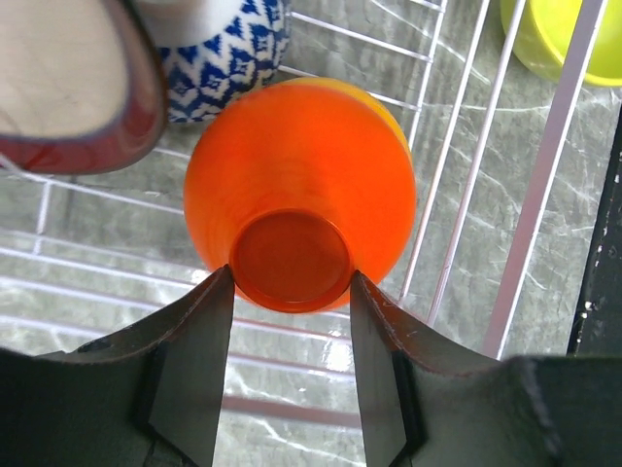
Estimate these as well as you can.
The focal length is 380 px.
please estimate depth for point (601, 47)
(in cm)
around 22.4 cm
Roughly how far is point (532, 58) from point (322, 305) in the actual scene, in cm?
around 18.5 cm
Point (601, 47) and point (427, 302): distance, in cm?
around 18.8 cm
I need to know which of point (382, 363) and point (532, 58) is farther from the camera.
point (532, 58)
camera to point (67, 74) distance pls
(in cm)
around 14.0 cm
which is nearer, point (427, 302) or point (322, 305)
point (322, 305)
what is distance of point (532, 402) to the camera
(in cm)
around 3.5 cm
